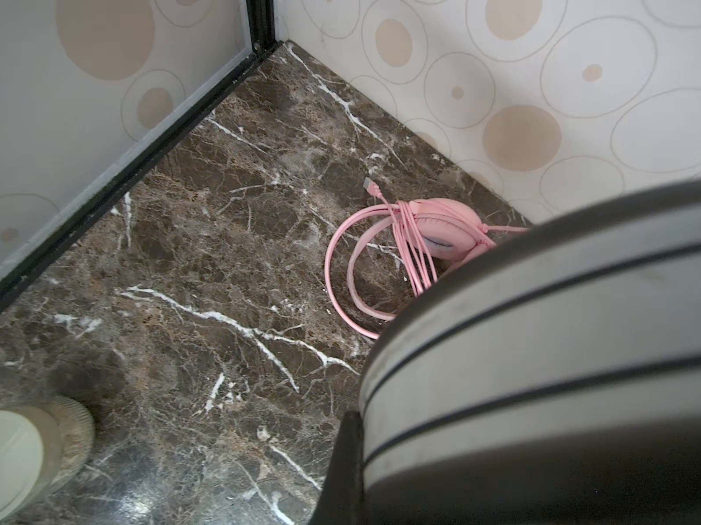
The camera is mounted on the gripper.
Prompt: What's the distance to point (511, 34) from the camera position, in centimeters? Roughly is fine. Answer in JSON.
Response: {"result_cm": 33}

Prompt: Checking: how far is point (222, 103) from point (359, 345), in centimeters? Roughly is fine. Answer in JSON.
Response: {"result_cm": 38}

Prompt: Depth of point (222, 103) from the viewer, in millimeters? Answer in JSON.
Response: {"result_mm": 444}

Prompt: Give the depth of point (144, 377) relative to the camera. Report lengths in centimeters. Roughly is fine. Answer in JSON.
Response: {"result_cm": 34}

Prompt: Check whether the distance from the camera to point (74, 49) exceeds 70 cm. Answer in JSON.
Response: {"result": false}

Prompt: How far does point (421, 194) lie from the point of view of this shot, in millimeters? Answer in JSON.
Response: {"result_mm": 472}

